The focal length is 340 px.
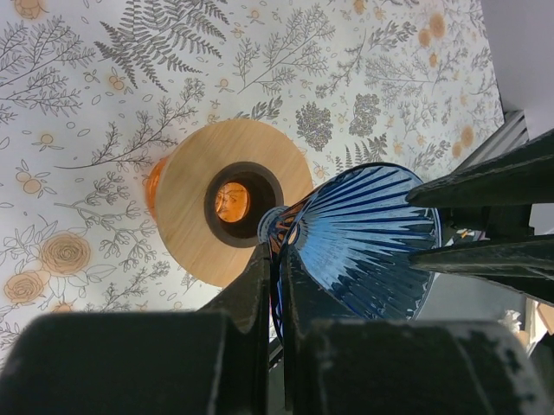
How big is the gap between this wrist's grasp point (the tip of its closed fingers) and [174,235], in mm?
94

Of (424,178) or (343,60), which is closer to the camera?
(343,60)

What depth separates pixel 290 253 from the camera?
12.9cm

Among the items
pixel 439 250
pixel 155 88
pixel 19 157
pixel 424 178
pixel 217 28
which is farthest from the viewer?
pixel 424 178

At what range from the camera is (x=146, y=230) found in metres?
0.341

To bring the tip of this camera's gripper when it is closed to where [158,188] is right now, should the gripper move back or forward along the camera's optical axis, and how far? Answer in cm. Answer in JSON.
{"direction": "forward", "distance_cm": 6.1}

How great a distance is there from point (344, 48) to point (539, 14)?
435 mm

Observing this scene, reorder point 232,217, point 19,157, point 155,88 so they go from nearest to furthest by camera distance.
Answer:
point 232,217 → point 19,157 → point 155,88

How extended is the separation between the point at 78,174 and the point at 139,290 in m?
0.128

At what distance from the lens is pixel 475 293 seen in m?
0.693

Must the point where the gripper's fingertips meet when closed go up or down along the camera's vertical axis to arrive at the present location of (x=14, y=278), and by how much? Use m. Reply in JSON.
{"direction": "down", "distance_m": 0.041}

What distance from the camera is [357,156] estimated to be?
48.3cm

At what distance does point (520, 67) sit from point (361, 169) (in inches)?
29.33

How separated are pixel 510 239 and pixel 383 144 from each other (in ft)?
1.348

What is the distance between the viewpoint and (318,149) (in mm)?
445

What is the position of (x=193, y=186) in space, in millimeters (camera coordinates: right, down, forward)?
(-57, -14, 218)

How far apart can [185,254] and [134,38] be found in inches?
8.91

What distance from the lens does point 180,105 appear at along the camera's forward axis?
0.345 metres

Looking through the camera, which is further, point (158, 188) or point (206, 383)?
point (158, 188)

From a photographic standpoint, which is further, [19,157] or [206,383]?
[19,157]

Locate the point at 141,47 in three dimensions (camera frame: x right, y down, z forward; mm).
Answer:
(-134, -153, 321)

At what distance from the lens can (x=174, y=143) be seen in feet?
1.135

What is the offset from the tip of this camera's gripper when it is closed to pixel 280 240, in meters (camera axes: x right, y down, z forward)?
(0.001, -0.007, -0.015)

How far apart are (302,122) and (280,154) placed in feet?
0.626

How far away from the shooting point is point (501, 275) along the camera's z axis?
0.444 feet

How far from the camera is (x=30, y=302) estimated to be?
0.295 m

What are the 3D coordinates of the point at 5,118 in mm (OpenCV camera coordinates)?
(-225, -73, 273)
